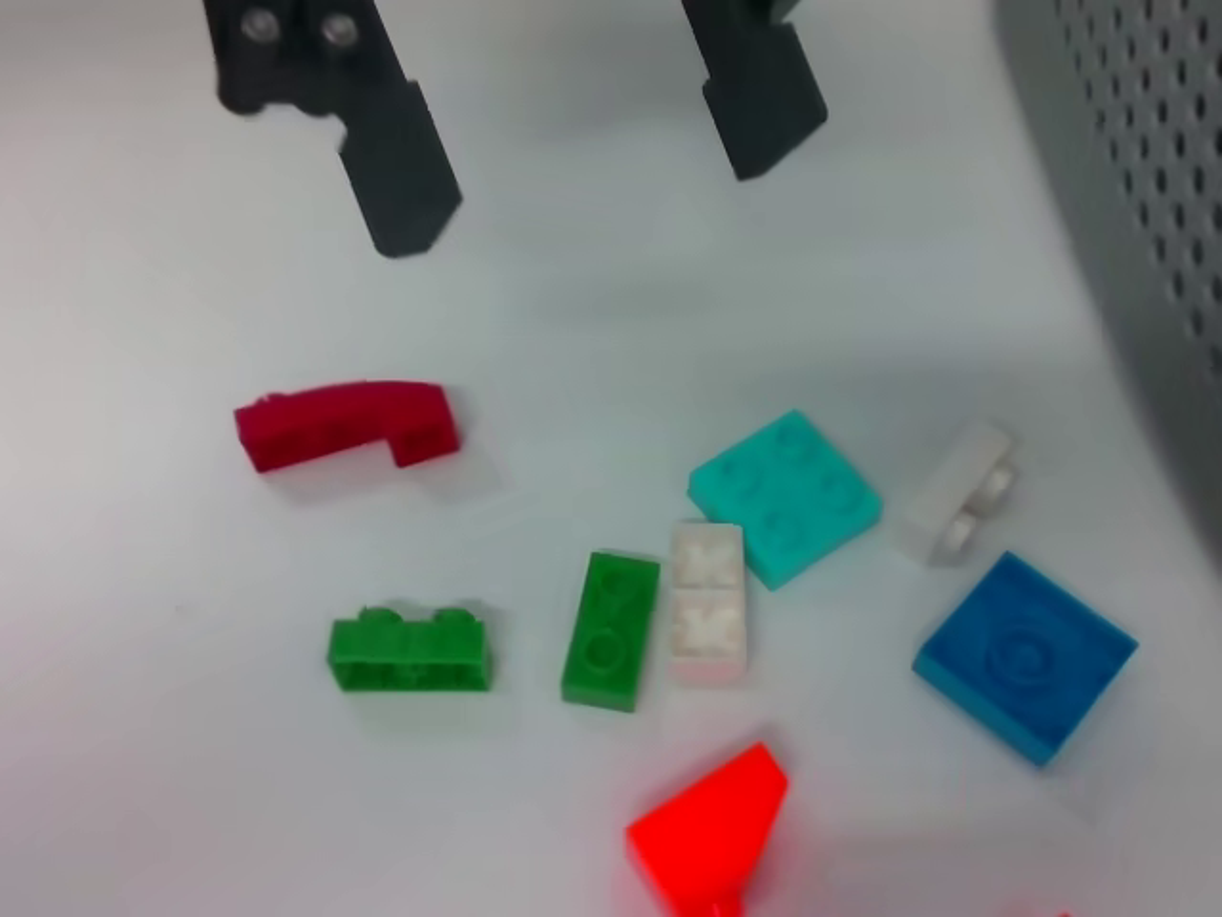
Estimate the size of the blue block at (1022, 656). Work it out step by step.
True size ≈ 3.2 cm
Endpoints: (976, 716), (1071, 594)
Size in the image = √((1071 − 976)² + (716 − 594)²) = 155 px
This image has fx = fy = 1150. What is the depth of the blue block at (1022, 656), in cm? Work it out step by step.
Distance = focal length × true size ÷ size in the image = 1150 × 3.2 ÷ 155 = 23.7 cm
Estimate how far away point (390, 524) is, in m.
0.265
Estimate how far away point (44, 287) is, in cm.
30.5
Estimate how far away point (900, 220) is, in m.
0.311
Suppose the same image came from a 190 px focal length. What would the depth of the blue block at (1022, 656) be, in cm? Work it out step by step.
Distance = focal length × true size ÷ size in the image = 190 × 3.2 ÷ 155 = 3.9 cm
